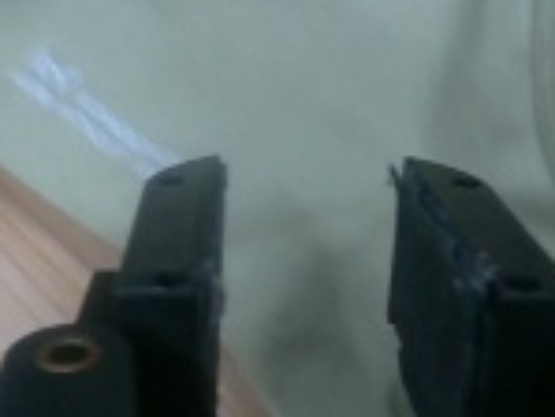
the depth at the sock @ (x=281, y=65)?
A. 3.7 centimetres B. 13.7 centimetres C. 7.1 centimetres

B

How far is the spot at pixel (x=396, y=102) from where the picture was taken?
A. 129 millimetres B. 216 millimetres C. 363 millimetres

A

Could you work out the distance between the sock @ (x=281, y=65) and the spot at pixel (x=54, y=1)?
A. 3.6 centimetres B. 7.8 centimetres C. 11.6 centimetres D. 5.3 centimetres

D

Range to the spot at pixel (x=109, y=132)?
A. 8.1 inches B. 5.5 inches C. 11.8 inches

B

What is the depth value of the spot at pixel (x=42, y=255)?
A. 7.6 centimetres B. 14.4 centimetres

B

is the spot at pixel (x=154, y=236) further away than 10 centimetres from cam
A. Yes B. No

B

